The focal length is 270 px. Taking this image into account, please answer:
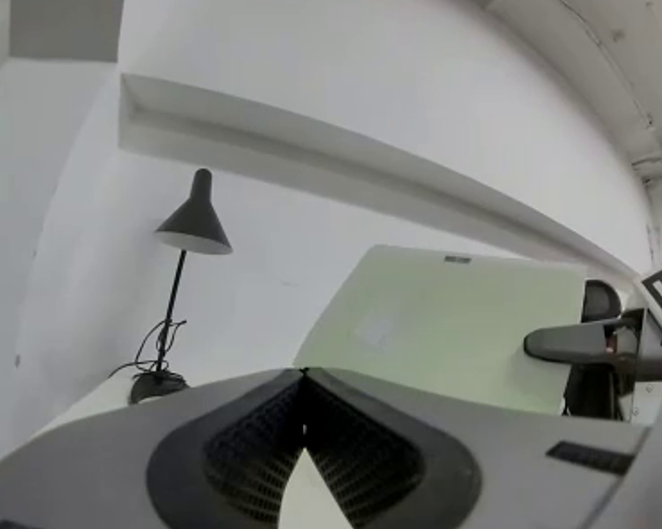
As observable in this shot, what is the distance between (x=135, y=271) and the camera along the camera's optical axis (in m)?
0.615

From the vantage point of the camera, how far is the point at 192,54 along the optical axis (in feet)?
1.864

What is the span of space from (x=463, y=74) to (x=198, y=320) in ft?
4.740

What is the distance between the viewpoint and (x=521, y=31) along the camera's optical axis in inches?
57.24

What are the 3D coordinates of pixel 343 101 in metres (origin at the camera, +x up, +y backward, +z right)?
(0.492, -0.732, 0.046)

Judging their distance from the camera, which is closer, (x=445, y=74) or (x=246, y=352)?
(x=246, y=352)

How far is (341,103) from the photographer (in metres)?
0.728

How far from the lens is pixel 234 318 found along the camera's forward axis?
2.322ft

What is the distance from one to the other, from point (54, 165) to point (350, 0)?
1.222 meters

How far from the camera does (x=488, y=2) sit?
4.229 feet

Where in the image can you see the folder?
[445,327]

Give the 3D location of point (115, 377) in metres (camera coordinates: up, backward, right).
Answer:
(-0.258, -0.465, -0.450)

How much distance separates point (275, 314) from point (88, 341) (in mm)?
515

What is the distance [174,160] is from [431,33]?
4.176ft

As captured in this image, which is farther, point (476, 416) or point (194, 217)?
point (194, 217)

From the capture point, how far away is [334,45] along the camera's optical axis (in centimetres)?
75.3

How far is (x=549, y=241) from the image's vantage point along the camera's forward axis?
1.327 meters
